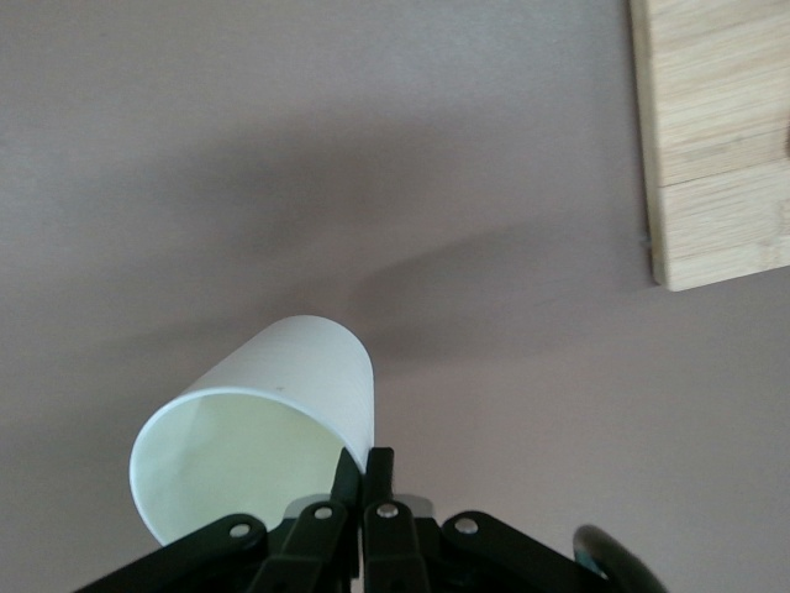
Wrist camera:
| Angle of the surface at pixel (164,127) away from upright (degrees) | 90° |
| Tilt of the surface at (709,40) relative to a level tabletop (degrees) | 1° |
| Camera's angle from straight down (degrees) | 22° |
